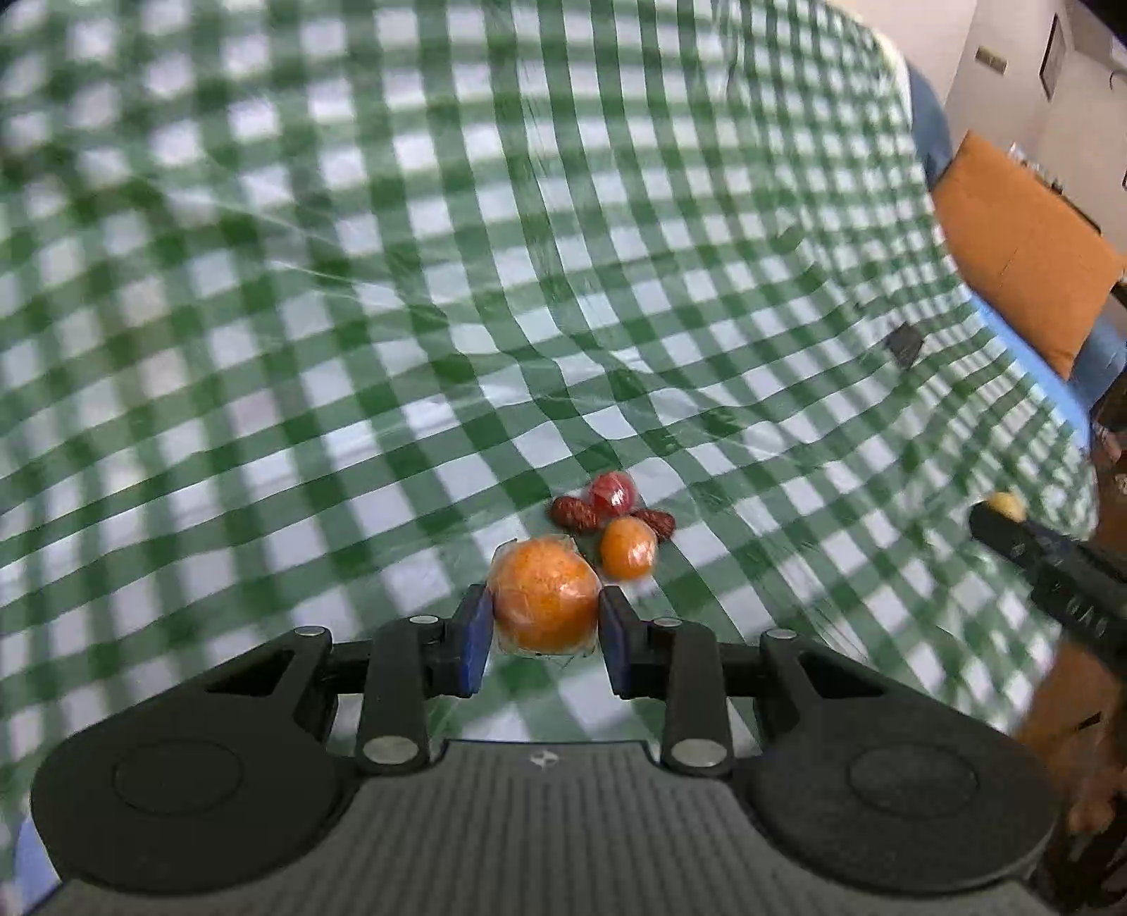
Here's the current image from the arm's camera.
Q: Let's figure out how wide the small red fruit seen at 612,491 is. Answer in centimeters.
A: 3.3
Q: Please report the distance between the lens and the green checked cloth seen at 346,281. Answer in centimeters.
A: 37.0
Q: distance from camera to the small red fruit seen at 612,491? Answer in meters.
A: 0.346
